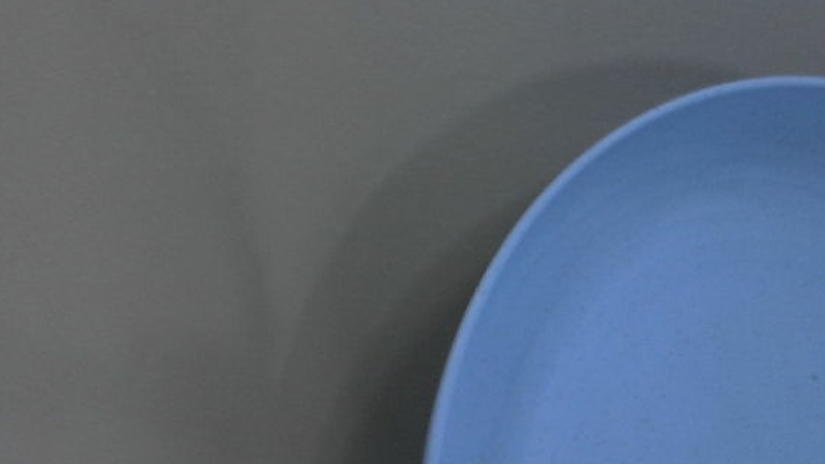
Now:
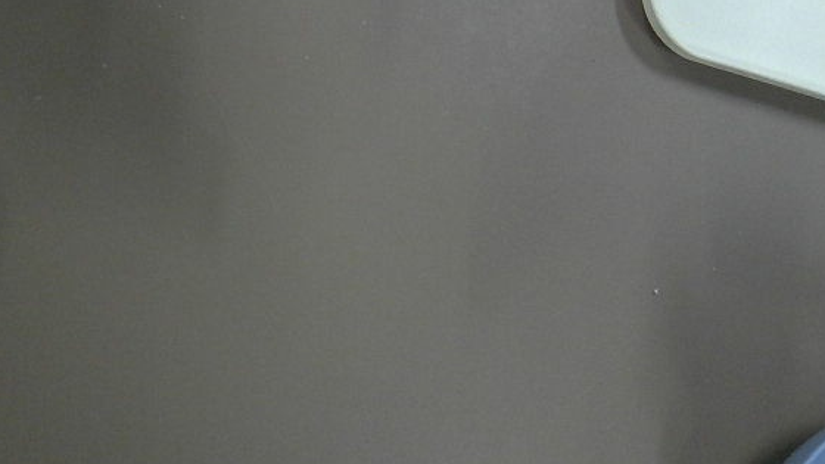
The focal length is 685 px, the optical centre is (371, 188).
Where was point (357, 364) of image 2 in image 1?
out of view
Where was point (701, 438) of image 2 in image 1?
out of view
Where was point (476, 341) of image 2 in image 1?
out of view
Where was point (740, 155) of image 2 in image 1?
out of view
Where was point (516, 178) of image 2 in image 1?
out of view
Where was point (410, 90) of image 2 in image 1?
out of view
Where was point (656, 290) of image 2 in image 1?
out of view
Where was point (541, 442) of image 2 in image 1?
out of view
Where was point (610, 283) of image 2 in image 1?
out of view
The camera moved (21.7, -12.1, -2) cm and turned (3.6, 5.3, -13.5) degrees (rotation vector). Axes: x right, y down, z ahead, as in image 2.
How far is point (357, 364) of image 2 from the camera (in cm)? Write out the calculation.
Same point in image 1: out of view, so can't triangulate
Estimated depth ~ 27.2 cm
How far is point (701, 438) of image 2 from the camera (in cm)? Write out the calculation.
Same point in image 1: out of view, so can't triangulate
Estimated depth ~ 32.2 cm
